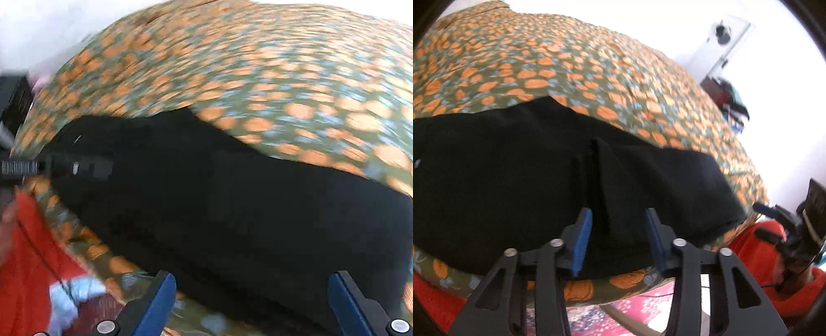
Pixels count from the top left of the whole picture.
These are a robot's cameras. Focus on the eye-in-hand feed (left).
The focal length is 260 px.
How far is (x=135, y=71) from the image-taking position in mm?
840

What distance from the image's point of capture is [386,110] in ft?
1.198

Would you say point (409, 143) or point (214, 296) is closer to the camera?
point (214, 296)

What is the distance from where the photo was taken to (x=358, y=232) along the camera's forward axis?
202 mm

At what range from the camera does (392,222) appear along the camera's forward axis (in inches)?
7.79

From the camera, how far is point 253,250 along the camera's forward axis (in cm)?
21.6

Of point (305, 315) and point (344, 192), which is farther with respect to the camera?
point (344, 192)

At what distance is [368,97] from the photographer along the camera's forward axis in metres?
0.405

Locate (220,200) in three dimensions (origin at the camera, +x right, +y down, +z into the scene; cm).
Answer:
(1.6, 3.5, 27.7)

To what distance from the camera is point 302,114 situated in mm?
402

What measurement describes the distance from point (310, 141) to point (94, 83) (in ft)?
2.332

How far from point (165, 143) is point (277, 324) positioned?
301 mm

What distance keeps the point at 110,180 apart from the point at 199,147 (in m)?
0.144

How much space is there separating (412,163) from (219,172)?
0.844 feet

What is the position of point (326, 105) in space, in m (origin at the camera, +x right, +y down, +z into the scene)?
(0.209, -0.119, 0.414)

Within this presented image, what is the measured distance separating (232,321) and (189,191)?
162 millimetres

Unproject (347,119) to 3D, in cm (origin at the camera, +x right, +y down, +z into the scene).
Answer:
(22.6, -8.8, 37.0)

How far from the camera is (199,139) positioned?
1.231 ft

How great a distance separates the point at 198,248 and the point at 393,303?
180mm

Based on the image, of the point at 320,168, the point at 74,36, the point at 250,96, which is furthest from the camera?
the point at 74,36

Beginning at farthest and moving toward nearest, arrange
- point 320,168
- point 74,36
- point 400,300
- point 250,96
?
1. point 74,36
2. point 250,96
3. point 320,168
4. point 400,300

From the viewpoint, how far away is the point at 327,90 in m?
0.455

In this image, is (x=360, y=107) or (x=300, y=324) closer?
(x=300, y=324)
